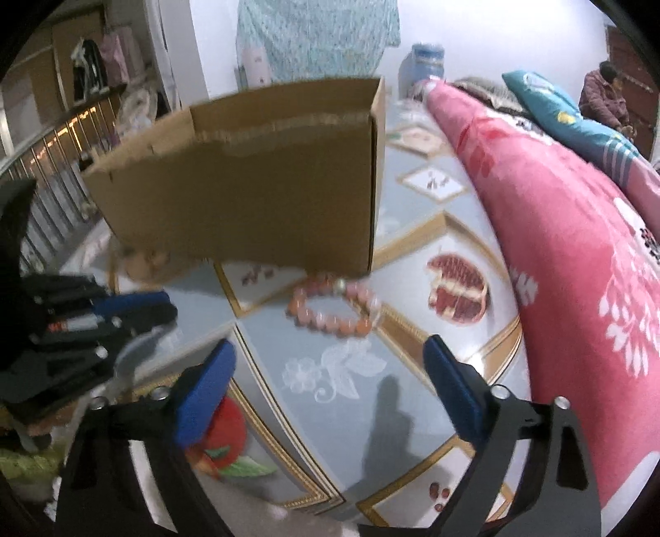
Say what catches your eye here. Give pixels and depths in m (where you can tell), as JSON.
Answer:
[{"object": "pink quilted bed", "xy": [578, 247]}, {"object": "table", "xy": [371, 392], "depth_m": 0.128}]

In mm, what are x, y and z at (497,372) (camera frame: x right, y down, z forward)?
(104, 61, 122)

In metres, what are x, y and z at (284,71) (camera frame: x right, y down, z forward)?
(-0.365, -1.699, 1.629)

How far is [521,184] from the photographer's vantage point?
0.221 meters

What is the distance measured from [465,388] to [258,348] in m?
0.123

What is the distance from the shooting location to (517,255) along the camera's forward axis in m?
0.210

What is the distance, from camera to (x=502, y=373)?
12.1 cm

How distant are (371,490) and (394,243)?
176mm

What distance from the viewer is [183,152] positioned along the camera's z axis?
12.5 cm

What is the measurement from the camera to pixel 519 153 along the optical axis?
0.250 m

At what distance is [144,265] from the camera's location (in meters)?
0.219

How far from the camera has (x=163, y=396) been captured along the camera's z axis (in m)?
0.064

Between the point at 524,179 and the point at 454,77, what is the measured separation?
1963 millimetres

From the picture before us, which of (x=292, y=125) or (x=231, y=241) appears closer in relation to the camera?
(x=292, y=125)

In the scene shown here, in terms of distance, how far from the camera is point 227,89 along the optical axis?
5.046 feet

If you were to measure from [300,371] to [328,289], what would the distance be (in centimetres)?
6.1

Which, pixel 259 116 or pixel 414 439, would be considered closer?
pixel 414 439

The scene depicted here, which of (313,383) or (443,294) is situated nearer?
(313,383)
